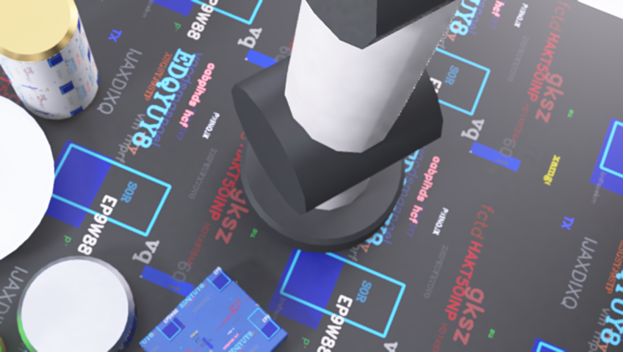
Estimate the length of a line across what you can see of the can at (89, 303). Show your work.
Real span: about 8.5 cm
Opposite edges: (18, 303), (135, 303)
Span in pixels = 135 - 18 = 117 px
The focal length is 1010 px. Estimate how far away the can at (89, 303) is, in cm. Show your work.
Distance = focal length * real span / span in pixels = 1010 * 8.5 / 117 = 73.4 cm
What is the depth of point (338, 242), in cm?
77.4
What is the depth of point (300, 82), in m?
0.576
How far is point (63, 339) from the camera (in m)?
0.734
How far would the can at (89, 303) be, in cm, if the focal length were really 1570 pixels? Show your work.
Distance = focal length * real span / span in pixels = 1570 * 8.5 / 117 = 114.1 cm
